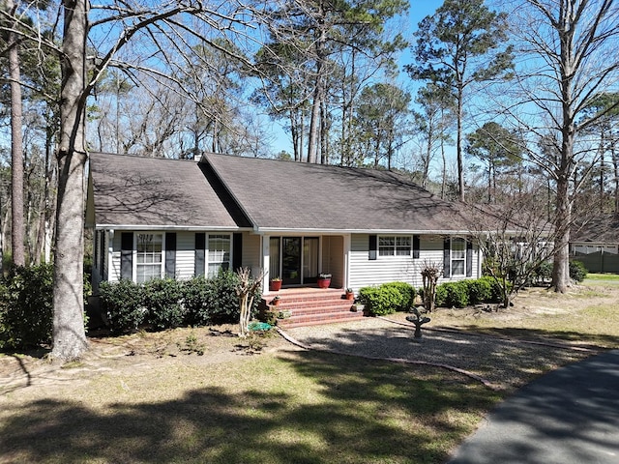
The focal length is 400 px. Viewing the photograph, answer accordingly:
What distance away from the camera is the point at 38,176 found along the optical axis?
3503 cm

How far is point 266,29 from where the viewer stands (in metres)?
8.12

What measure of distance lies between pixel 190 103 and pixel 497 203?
1965cm

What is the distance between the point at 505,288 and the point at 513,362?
6.45 metres

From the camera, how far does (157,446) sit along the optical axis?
15.5 feet

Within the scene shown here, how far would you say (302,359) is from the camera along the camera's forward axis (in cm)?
834

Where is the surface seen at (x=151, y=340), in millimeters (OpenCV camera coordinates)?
(-3786, 2605, 9547)

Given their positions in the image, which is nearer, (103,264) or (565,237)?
(103,264)

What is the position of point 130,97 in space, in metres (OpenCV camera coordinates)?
(-11.79, -8.87, 26.20)

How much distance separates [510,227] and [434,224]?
3.04 metres

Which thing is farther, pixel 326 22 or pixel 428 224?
pixel 428 224

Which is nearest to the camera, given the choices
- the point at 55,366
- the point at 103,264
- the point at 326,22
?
the point at 55,366

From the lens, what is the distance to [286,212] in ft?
43.3

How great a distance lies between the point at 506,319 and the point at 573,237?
8.59 m

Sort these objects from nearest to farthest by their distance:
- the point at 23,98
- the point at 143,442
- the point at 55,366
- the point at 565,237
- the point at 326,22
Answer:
the point at 143,442, the point at 55,366, the point at 326,22, the point at 565,237, the point at 23,98

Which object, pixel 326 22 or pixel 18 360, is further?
pixel 326 22

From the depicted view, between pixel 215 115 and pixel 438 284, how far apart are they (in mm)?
10330

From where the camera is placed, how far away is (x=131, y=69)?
995cm

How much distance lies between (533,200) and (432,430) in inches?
534

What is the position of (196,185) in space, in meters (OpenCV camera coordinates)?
(-4.07, -1.69, 14.41)

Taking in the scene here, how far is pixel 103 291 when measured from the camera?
32.1 feet

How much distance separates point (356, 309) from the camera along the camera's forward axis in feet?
42.2

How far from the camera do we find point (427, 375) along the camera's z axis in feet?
24.0
